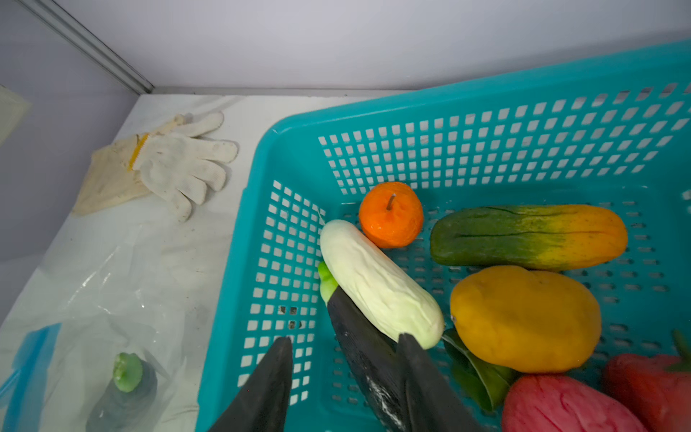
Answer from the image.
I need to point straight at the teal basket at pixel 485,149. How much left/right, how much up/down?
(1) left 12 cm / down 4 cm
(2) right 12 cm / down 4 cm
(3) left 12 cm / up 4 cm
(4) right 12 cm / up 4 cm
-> (4)
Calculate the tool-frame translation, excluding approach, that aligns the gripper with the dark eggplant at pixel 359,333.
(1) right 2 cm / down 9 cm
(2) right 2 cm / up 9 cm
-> (1)
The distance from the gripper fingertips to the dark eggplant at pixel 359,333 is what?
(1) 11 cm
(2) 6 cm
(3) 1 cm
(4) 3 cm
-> (1)
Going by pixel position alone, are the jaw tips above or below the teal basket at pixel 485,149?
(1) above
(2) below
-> (2)
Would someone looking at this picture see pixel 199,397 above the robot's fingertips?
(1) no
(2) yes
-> (1)
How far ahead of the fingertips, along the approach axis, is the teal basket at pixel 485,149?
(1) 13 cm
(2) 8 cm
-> (1)
